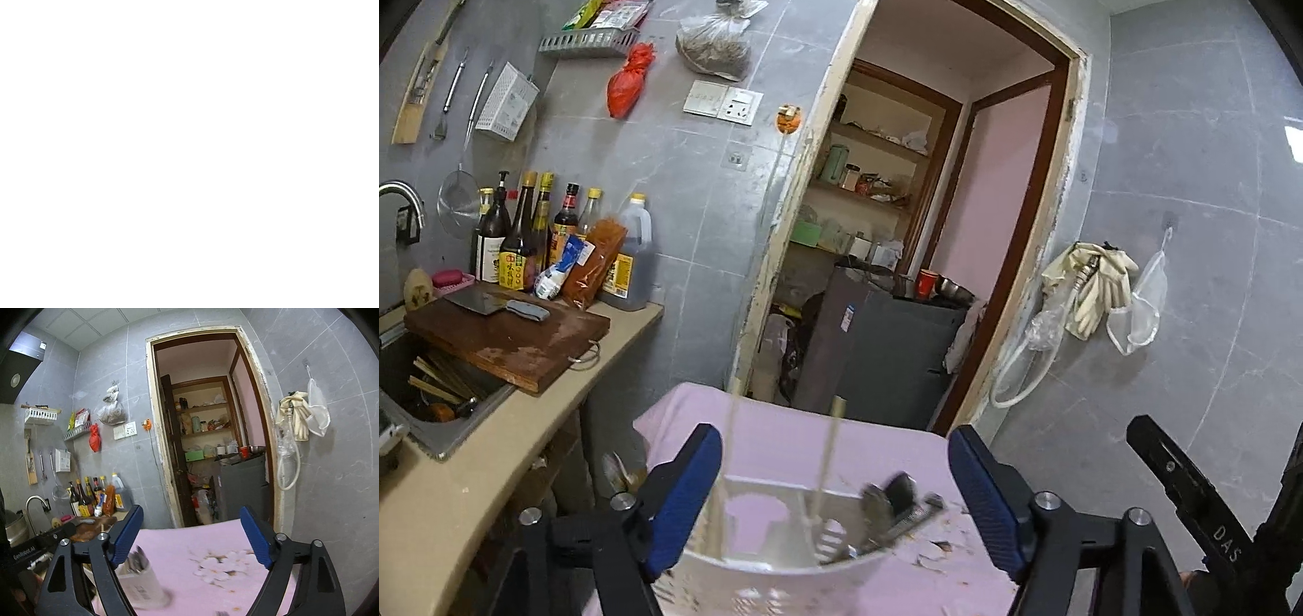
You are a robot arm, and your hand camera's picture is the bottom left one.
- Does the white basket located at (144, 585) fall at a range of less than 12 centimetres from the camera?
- no
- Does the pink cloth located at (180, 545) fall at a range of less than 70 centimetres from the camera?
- yes
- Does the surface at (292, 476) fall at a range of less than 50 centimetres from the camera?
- no
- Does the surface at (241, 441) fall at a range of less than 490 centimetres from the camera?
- yes
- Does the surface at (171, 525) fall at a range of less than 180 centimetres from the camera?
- yes
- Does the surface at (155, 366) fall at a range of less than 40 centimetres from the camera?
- no
